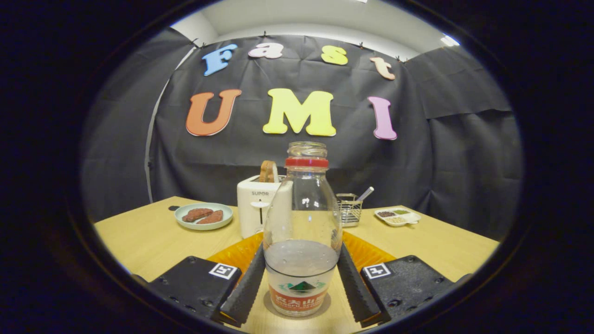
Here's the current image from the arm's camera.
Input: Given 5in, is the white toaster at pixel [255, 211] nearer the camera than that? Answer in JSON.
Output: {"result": false}
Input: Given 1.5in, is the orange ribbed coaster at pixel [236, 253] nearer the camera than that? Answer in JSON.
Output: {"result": false}
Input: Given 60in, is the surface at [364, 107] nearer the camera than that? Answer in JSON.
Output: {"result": true}
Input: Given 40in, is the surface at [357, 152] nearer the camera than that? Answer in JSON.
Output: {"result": true}
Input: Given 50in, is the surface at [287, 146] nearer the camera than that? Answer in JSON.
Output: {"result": true}
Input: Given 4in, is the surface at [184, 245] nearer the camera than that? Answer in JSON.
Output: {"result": false}
